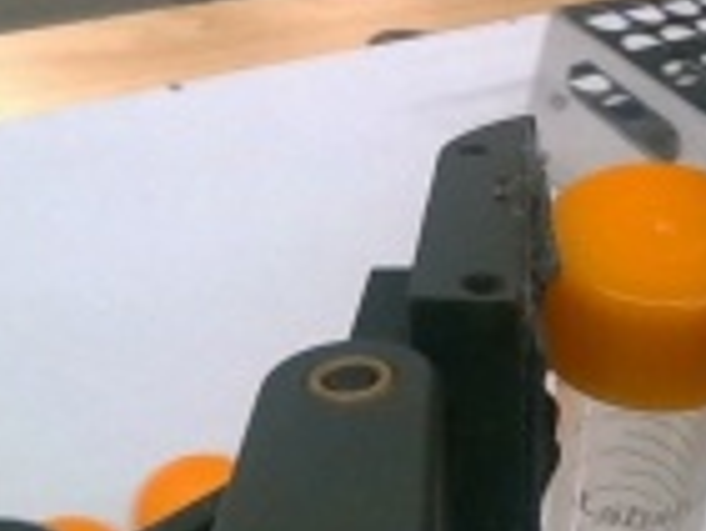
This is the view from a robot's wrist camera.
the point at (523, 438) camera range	0.08 m.
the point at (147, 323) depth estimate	0.38 m.
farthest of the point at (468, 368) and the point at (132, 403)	The point at (132, 403).
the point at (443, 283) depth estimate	0.08 m.
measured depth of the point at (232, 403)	0.36 m.
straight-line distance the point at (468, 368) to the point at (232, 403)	0.28 m.
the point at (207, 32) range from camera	0.58 m.
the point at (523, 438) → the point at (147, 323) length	0.31 m.
